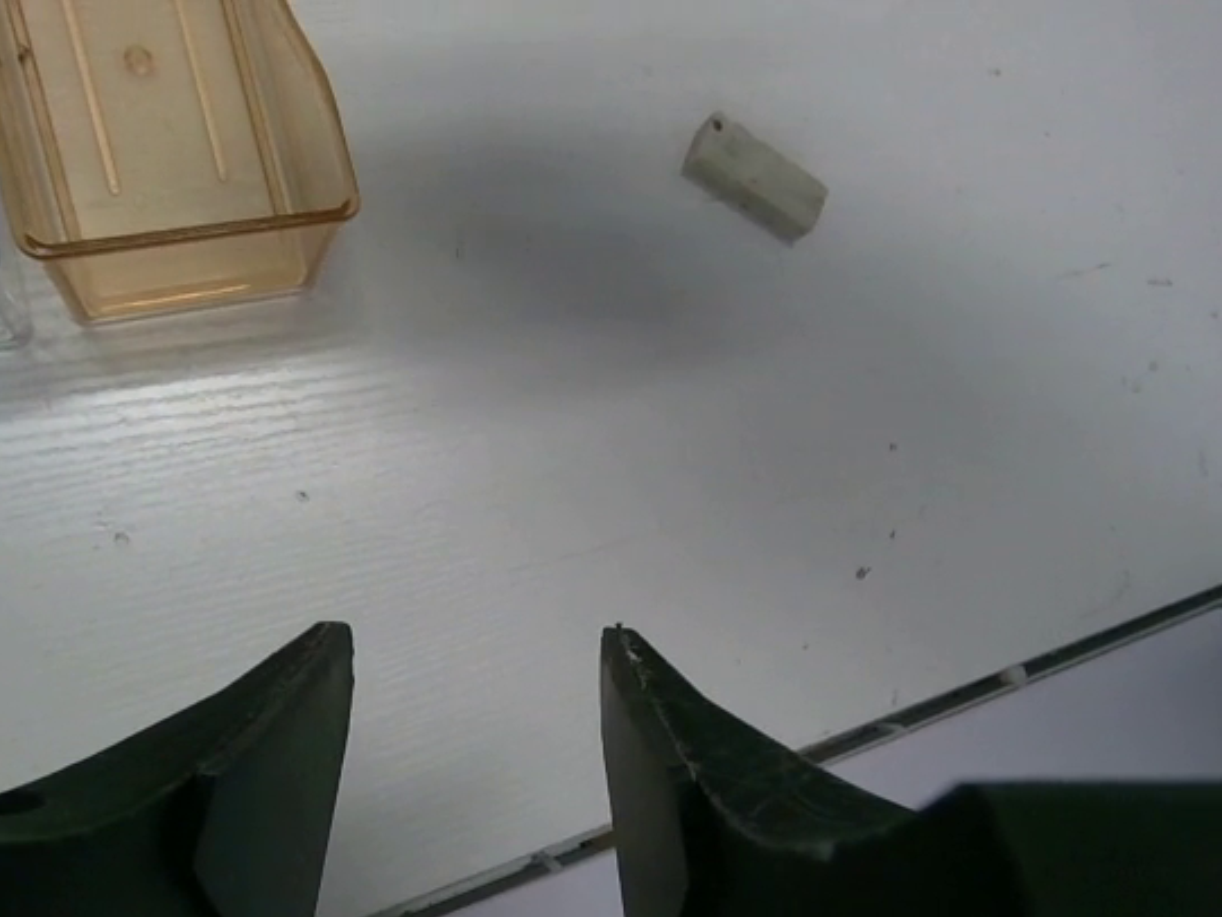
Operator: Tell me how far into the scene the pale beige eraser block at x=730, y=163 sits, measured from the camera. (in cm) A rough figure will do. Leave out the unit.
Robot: 32
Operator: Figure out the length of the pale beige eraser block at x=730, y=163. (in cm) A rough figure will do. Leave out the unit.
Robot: 6
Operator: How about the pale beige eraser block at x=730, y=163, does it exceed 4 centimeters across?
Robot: no
